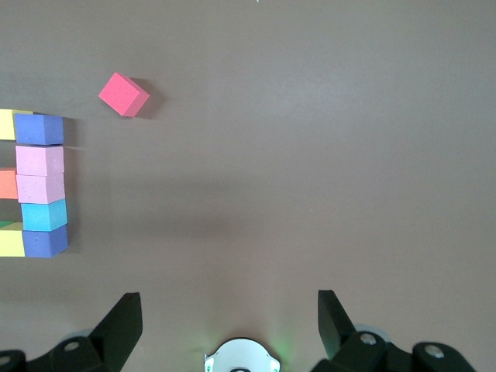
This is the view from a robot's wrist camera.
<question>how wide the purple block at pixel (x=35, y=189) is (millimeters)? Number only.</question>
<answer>58</answer>
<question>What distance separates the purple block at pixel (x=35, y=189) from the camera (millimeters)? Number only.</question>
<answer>620</answer>
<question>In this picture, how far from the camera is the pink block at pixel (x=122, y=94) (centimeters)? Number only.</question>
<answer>58.3</answer>
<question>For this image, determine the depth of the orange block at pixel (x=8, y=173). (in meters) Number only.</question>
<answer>0.618</answer>
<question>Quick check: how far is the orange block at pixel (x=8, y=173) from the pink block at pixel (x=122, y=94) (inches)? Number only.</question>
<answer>11.8</answer>
